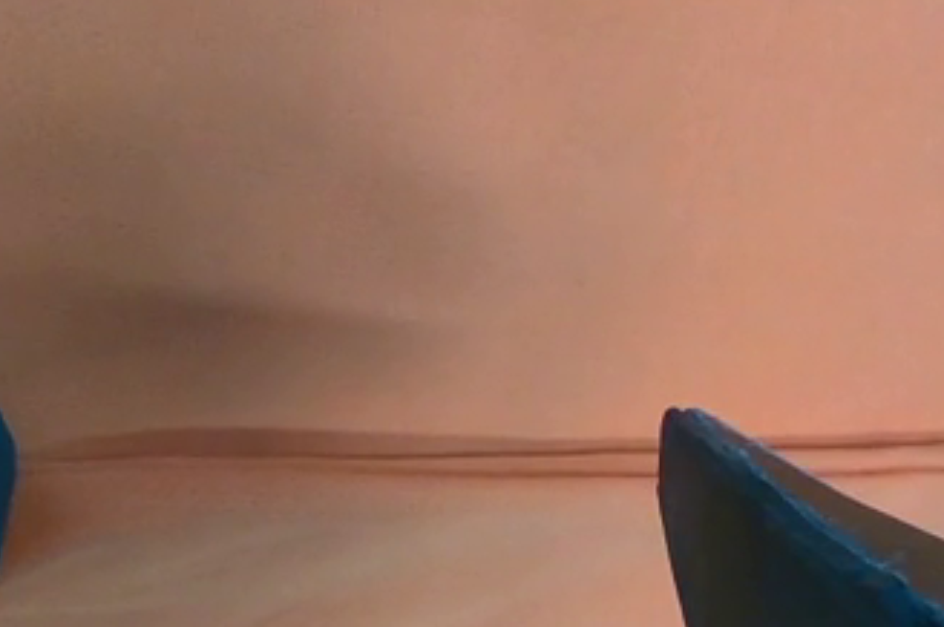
**Tell me the along-axis distance from the gripper's tips to the cloth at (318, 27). Round it. Use a full sentence.**
The forward offset of the cloth from the gripper's fingertips along the approach axis is 4 cm.

